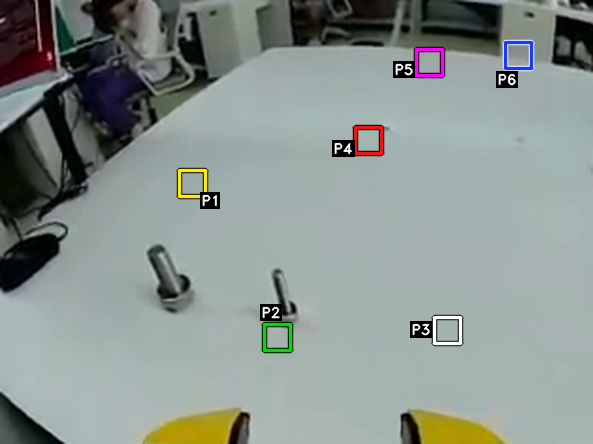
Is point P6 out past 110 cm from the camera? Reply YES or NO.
YES.
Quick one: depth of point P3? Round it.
32 cm.
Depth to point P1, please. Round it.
58 cm.
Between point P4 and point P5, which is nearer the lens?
Point P4.
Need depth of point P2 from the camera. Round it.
34 cm.
